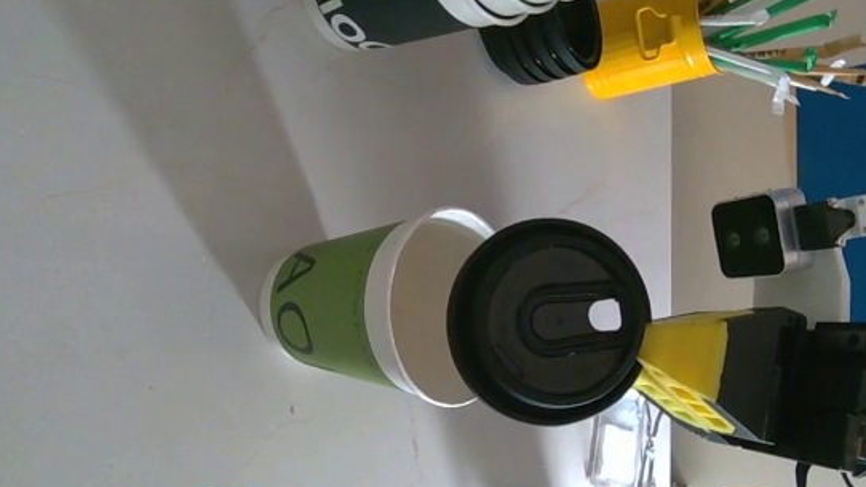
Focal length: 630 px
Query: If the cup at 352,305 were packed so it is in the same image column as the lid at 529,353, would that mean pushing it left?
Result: no
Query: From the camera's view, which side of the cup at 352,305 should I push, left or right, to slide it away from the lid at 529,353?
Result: right
